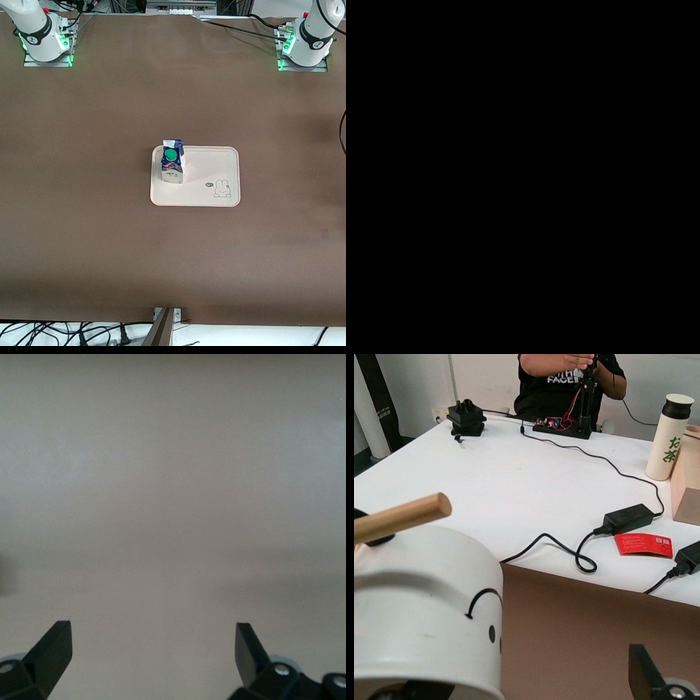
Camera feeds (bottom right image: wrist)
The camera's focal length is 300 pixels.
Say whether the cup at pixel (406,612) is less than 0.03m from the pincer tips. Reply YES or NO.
NO
